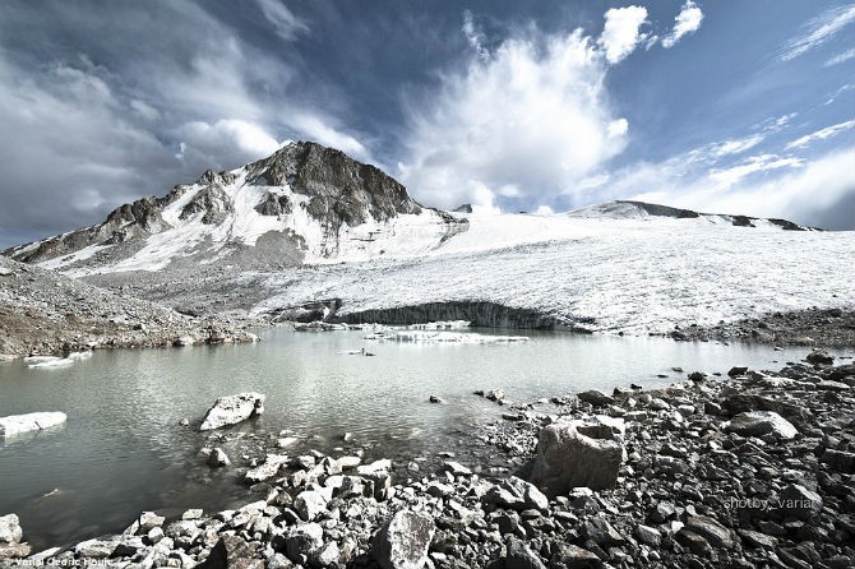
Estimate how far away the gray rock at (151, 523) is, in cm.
530.9
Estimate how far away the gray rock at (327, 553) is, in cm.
443.0
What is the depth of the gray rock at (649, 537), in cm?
466.8
